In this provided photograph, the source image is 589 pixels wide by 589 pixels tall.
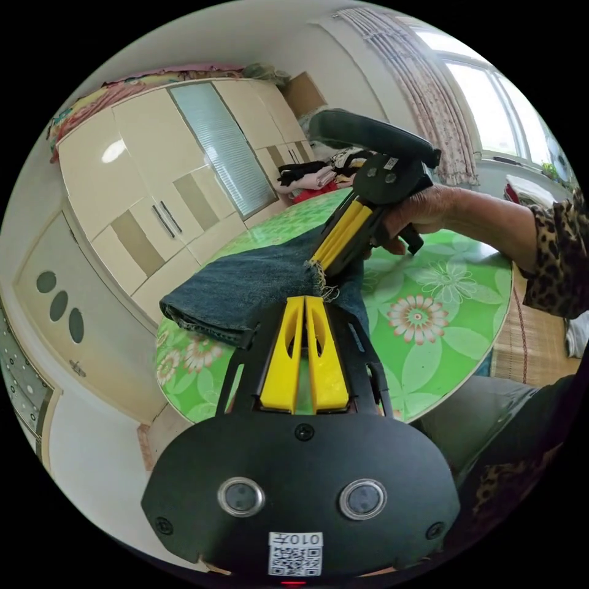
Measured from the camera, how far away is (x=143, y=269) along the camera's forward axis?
34.95 inches

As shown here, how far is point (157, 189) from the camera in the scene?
0.848 meters

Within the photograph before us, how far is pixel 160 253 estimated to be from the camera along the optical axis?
0.964 meters

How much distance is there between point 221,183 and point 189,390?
1.592 m

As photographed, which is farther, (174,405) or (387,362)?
(174,405)

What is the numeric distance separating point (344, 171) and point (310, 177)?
2.436 ft

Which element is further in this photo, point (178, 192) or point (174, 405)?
point (178, 192)

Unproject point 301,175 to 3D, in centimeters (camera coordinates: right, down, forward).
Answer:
(5.3, -117.0, 136.6)

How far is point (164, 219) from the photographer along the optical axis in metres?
0.941

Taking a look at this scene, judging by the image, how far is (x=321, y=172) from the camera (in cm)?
140.7

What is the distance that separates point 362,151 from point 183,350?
2.512 metres

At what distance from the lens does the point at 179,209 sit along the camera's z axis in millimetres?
1011

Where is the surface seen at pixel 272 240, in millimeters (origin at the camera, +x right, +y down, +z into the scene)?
(-89, -230, 636)

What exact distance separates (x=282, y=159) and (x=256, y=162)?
0.407 metres

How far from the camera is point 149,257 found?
90.9cm

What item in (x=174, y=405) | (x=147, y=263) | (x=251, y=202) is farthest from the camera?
(x=251, y=202)

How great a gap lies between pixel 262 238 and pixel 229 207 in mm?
887

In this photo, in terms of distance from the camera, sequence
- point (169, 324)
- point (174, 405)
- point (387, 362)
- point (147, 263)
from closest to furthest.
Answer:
point (387, 362)
point (174, 405)
point (169, 324)
point (147, 263)

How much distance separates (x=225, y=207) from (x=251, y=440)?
63.53 inches

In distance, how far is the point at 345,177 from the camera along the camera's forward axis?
5.734 feet

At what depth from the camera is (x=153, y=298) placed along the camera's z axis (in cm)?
96.2

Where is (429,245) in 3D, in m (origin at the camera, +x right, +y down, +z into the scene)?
(0.246, -0.101, 0.251)
